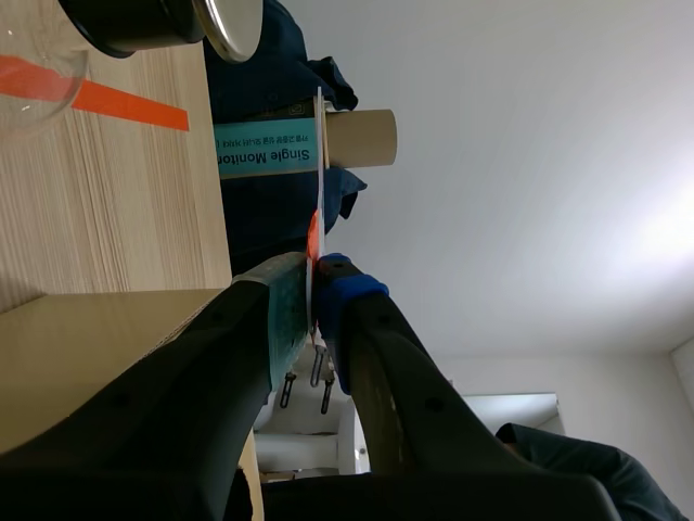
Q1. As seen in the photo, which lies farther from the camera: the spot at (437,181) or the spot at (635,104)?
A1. spot at (437,181)

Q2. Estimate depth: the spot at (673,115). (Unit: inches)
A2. 40.8

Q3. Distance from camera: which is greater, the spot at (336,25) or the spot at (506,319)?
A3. spot at (506,319)

